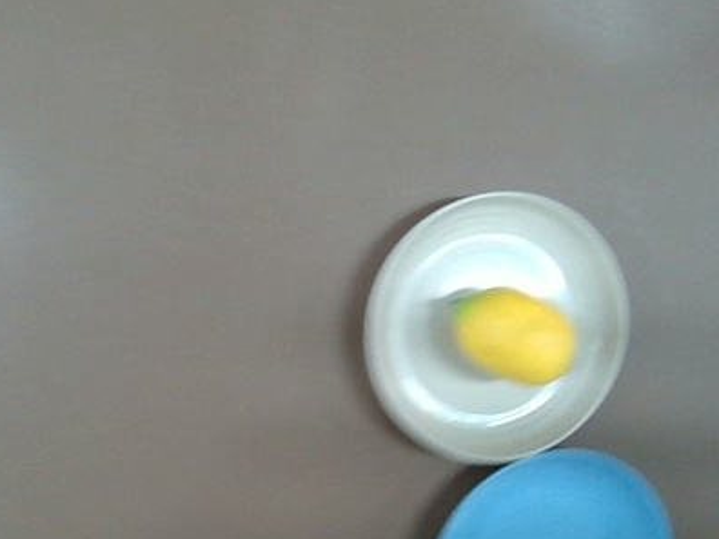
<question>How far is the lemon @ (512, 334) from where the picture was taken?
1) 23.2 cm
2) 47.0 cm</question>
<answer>2</answer>
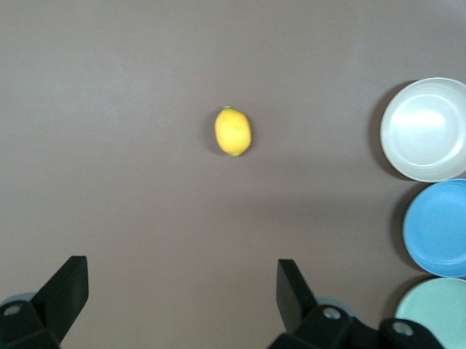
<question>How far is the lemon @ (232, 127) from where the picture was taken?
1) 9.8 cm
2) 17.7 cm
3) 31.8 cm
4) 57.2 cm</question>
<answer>4</answer>
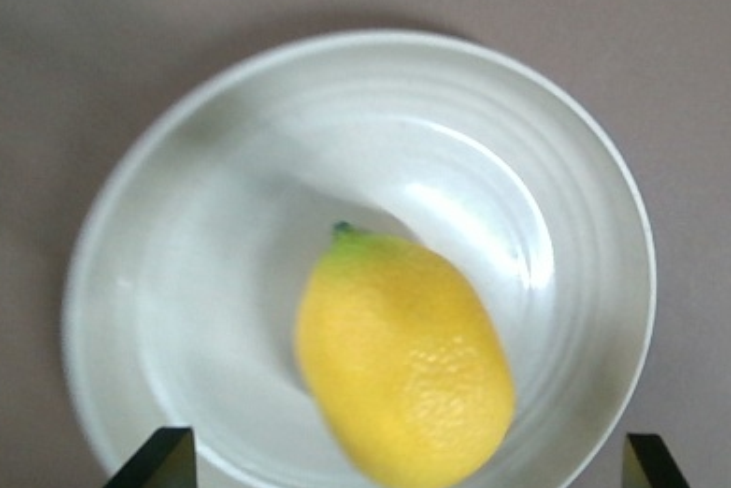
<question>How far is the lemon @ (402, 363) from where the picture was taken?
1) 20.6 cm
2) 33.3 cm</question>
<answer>1</answer>
